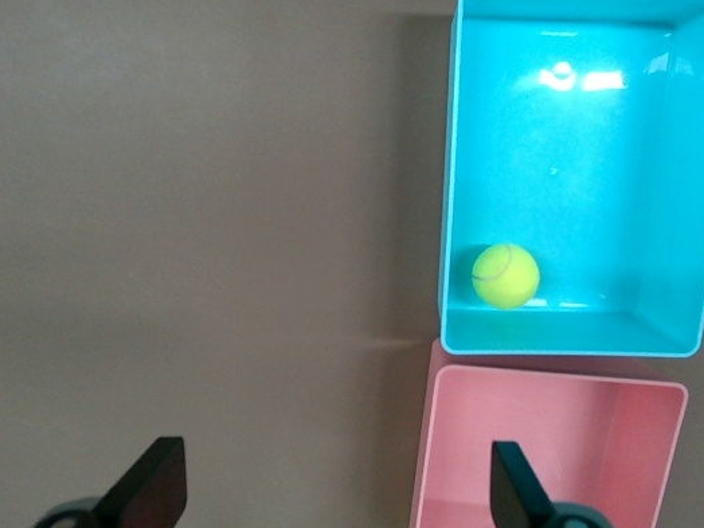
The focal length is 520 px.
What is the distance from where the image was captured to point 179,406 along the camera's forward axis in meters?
0.587

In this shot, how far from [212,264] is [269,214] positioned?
0.080 m

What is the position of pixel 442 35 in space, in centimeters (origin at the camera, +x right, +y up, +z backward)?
(8.6, 21.7, -48.8)

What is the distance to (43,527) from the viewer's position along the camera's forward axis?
0.112m

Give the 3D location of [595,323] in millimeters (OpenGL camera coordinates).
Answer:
(248, -60, -516)

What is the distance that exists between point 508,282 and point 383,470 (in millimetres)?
270

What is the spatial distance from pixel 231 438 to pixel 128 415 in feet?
0.384

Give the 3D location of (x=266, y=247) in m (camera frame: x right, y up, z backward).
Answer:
(-0.087, 0.017, -0.539)

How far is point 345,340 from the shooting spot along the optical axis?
0.560 meters

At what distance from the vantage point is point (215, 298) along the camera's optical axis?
555mm

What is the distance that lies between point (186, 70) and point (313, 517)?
51.4cm

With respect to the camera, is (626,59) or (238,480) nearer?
(626,59)

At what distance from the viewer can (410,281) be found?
1.788 ft

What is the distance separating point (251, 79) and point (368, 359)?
12.16 inches

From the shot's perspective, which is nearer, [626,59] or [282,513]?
[626,59]

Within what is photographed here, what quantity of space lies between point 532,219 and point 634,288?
0.133m

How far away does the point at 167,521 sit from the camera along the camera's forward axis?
0.140 m

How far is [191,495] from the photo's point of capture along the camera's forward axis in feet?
2.008

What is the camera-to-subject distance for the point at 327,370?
1.867 feet

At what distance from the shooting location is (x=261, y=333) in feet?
1.845
